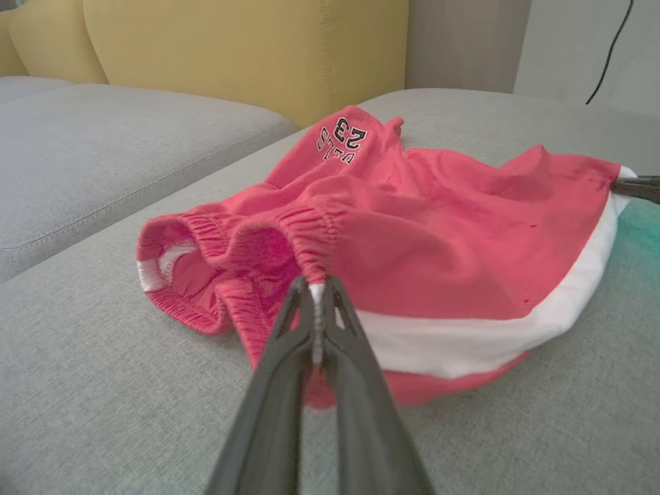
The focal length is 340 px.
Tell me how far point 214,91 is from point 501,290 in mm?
891

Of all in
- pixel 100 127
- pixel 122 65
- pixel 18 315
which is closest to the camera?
pixel 18 315

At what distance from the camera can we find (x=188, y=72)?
896 millimetres

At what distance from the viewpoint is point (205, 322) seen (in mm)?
186

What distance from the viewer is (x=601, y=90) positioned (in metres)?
0.849

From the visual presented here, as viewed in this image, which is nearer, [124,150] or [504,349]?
[504,349]

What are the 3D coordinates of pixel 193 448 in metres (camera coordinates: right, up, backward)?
(-0.062, -0.091, -0.144)

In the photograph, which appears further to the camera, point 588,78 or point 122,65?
point 122,65

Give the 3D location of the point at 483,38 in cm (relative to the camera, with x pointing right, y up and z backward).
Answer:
(32.5, 44.2, -72.8)

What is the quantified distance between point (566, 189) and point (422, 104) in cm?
30.9

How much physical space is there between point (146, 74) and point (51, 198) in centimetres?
80.9

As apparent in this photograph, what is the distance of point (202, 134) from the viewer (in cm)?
57.8

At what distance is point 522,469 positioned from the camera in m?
0.140

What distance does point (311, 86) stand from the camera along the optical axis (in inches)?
26.69

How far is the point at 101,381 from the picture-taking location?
0.172 m

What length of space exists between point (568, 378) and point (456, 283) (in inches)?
3.05

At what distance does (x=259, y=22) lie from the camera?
0.669 metres

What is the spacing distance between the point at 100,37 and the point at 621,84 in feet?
5.166

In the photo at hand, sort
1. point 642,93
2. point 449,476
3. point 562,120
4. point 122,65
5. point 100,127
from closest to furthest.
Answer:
point 449,476
point 562,120
point 100,127
point 642,93
point 122,65

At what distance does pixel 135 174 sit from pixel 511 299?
0.510 meters

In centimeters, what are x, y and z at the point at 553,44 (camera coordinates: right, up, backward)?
(56.5, 51.4, -86.3)

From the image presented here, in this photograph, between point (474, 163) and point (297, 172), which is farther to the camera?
point (297, 172)

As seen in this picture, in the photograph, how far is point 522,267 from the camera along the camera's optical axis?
0.680ft
